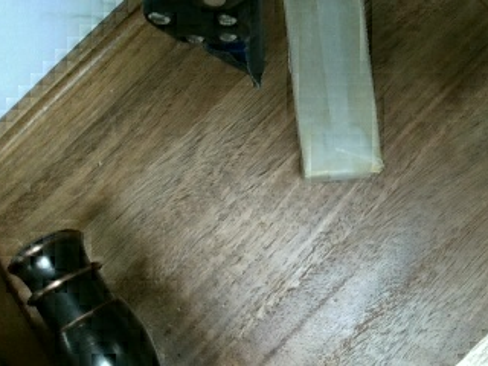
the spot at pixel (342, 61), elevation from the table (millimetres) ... 32
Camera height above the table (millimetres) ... 216
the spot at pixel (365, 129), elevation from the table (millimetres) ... 32
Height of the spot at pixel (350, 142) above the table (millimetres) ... 32
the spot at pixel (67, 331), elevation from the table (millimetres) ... 71
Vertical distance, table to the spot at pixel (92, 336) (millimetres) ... 70
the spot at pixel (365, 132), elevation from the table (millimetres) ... 32
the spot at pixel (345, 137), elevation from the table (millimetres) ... 32
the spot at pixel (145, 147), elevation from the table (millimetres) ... 0
